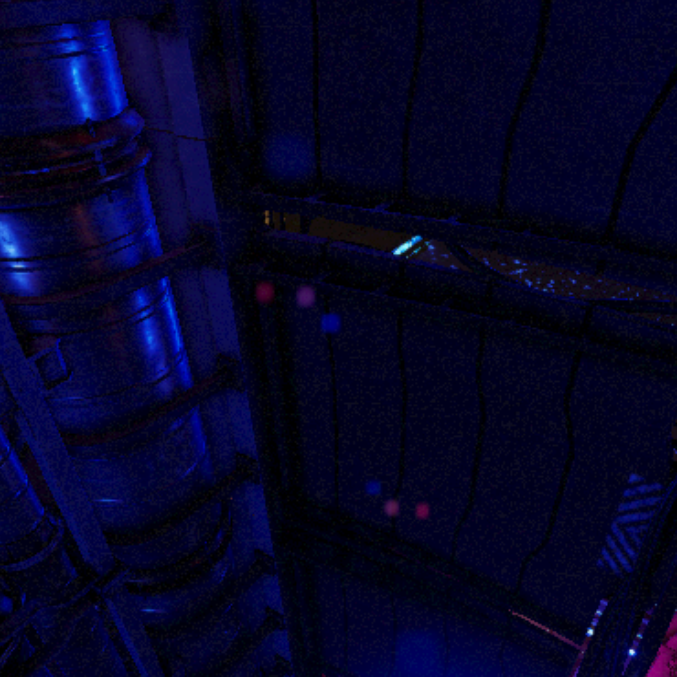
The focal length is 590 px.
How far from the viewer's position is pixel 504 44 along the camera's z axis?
4.27 meters

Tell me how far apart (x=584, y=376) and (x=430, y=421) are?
1771mm

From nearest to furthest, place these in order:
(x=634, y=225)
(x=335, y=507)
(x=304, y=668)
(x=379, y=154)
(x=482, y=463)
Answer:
(x=634, y=225), (x=379, y=154), (x=482, y=463), (x=335, y=507), (x=304, y=668)

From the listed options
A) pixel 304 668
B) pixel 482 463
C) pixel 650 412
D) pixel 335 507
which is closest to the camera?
pixel 650 412

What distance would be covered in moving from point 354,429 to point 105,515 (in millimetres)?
3035

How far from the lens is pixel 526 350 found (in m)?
5.14

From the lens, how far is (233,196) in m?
5.61

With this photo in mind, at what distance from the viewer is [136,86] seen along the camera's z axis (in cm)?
576

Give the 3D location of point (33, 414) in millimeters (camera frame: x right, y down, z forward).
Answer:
(-2463, 644, 4782)

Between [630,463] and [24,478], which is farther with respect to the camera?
[24,478]

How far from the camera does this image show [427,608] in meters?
7.26

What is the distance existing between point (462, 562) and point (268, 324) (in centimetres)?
373

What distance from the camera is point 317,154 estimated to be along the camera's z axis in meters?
5.48

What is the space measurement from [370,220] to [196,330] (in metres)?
2.87

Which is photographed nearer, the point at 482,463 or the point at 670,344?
the point at 670,344

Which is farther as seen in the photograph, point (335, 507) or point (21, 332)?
point (335, 507)

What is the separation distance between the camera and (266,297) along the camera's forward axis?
20.8 feet

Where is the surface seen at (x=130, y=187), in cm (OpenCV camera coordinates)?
(-179, -127, 538)

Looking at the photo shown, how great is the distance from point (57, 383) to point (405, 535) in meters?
4.54

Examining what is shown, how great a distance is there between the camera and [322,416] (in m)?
7.04

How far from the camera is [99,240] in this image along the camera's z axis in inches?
204

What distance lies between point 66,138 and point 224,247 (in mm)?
1668

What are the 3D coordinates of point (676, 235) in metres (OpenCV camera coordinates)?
(2.31, -0.68, 4.06)
